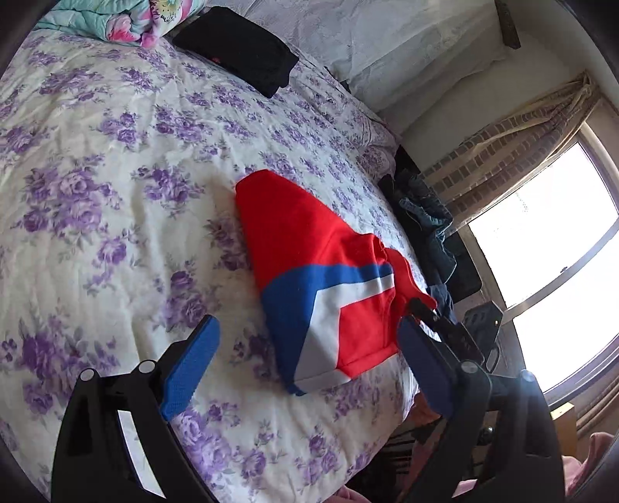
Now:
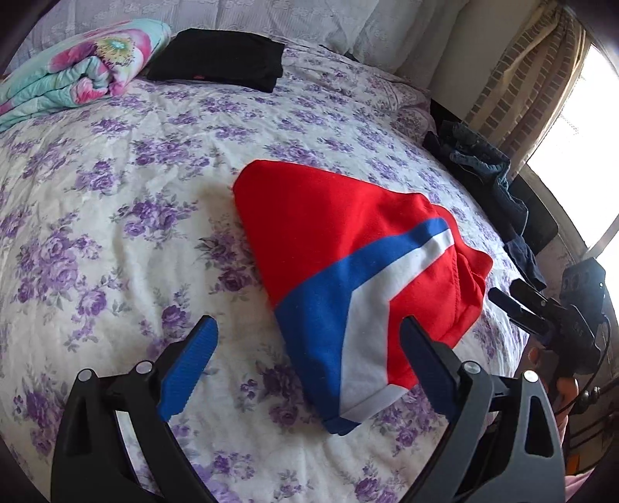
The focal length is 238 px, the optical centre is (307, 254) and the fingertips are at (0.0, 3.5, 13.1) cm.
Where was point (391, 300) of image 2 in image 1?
[341, 308]
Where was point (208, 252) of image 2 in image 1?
[213, 233]
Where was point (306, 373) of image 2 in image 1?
[279, 344]
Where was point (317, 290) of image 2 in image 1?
[292, 285]
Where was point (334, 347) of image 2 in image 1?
[301, 330]
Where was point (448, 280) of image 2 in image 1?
[382, 312]
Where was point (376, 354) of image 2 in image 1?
[330, 343]
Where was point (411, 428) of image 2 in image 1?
[345, 403]
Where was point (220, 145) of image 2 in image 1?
[227, 139]
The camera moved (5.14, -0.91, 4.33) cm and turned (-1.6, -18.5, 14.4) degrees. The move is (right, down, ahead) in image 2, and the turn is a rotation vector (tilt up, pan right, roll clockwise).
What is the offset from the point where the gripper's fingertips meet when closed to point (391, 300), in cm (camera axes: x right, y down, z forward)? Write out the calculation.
In image 1: (341, 308)
Lens distortion: small
Corrected for the turn = (341, 308) rotated by (1.6, 18.5, -14.4) degrees = (439, 285)
Shift in x = 439 − 391 = 48 px
Pixels from centre = 439 − 307 = 132 px
Depth = (focal length × move right − pixels from centre × move ahead) / shift = (238 × 5.14 − 132 × 4.33) / 48 = (1223.32 − 571.56) / 48 = 651.76 / 48 = 13.6 cm
Right of the camera ≈ 5.1 cm
Down from the camera ≈ 2.8 cm
Offset = (right, down, depth) − fingertips = (5.1, 2.8, 13.6) − (0.0, 3.5, 13.1) = (5.1, -0.7, 0.5) cm
Between the fingers? no
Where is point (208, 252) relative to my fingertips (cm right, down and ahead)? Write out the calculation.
In image 1: (213, 233)
Lens distortion: small
Corrected for the turn = (213, 233) rotated by (1.6, 18.5, -14.4) degrees = (291, 241)
Shift in x = 291 − 208 = 83 px
Pixels from centre = 291 − 307 = -16 px
Depth = (focal length × move right − pixels from centre × move ahead) / shift = (238 × 5.14 − (-16) × 4.33) / 83 = (1223.32 − (-69.28)) / 83 = 1292.6 / 83 = 15.6 cm
Right of the camera ≈ -6.8 cm
Down from the camera ≈ -0.2 cm
Offset = (right, down, depth) − fingertips = (-6.8, -0.2, 15.6) − (0.0, 3.5, 13.1) = (-6.8, -3.7, 2.5) cm
Between the fingers? no
